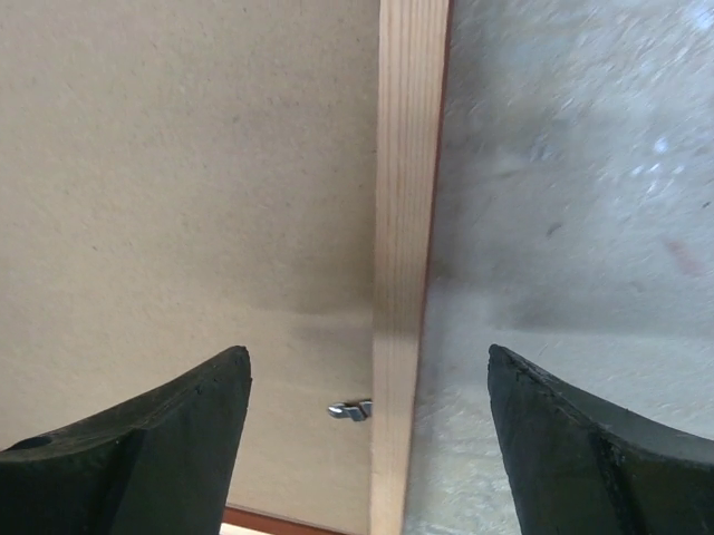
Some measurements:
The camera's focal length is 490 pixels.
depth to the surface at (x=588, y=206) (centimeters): 13.1
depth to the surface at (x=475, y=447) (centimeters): 19.5
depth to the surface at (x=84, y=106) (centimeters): 15.3
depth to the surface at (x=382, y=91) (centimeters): 11.7
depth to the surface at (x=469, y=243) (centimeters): 14.6
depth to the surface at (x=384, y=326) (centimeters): 15.7
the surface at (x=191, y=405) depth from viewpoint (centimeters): 10.0
